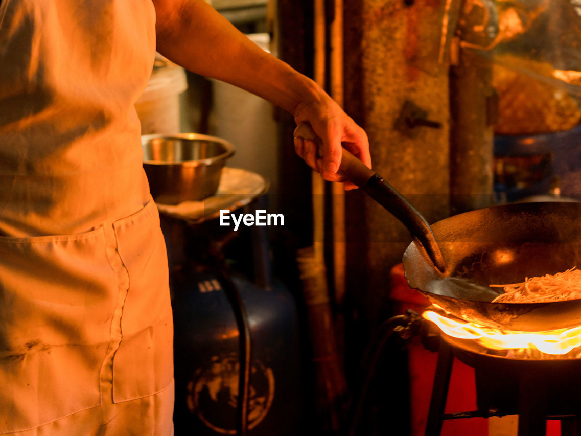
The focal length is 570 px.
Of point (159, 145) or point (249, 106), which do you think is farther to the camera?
point (249, 106)

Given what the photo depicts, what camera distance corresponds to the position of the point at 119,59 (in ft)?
4.14

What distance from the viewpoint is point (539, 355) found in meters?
1.41

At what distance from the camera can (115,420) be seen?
1.38 metres

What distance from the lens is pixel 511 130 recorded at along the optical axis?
3.88 metres

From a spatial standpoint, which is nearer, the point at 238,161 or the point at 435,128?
the point at 435,128

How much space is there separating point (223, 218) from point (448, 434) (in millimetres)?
1295

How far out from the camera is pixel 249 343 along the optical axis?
2.46 m

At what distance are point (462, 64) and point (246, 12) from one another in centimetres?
166

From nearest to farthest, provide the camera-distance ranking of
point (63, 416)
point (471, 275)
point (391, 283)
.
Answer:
point (63, 416) → point (471, 275) → point (391, 283)

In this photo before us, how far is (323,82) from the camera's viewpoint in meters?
2.82

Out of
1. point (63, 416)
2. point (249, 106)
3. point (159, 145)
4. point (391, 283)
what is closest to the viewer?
point (63, 416)

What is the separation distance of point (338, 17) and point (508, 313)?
6.04ft

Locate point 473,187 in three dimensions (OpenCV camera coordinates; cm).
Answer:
(89, -15, 275)

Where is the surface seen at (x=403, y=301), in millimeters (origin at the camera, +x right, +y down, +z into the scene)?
(456, 339, 2302)

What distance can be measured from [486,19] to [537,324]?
169 centimetres

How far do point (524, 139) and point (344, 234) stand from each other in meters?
1.57

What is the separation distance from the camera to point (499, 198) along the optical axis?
3.23 meters

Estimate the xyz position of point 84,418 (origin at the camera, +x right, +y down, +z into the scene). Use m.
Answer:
(-0.48, 0.46, 1.33)

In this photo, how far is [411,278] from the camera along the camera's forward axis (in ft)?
4.99

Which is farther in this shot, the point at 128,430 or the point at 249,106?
the point at 249,106

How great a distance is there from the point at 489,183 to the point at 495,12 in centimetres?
80

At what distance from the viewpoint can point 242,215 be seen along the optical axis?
8.86 feet
